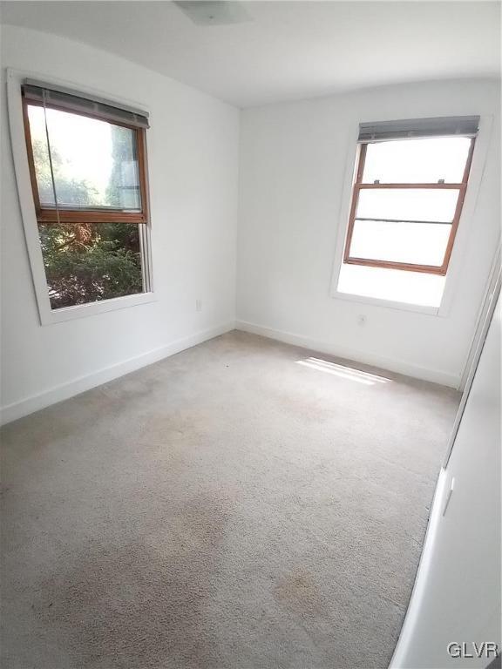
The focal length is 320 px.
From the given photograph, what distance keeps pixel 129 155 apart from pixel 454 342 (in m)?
3.13

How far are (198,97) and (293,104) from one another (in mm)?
883

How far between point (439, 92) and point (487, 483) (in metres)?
2.93

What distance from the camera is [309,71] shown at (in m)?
2.30

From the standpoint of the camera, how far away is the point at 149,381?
2.75m

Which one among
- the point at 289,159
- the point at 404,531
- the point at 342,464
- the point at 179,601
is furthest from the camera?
the point at 289,159

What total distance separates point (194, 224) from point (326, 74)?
1.60 metres

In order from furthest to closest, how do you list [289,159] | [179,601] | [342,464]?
1. [289,159]
2. [342,464]
3. [179,601]

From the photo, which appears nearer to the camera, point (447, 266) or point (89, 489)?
point (89, 489)

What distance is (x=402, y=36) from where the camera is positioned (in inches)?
68.9

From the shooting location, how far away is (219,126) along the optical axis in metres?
3.13

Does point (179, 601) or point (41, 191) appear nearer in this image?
point (179, 601)

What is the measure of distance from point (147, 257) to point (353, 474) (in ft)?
7.65

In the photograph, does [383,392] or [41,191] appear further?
[383,392]

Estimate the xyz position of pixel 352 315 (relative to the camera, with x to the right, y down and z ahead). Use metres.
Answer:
(1.03, -0.19, 3.26)

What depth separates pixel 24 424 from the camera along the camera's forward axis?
215 cm

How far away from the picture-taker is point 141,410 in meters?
2.36

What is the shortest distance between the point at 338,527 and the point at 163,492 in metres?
0.90

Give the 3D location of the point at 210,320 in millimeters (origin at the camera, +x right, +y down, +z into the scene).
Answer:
(-469, -166, 3701)

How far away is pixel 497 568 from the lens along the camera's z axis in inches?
20.2

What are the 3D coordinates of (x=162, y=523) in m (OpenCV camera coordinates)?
(-0.42, 0.90, 1.51)

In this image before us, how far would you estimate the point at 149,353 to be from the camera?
3055mm

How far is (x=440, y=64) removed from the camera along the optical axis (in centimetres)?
209
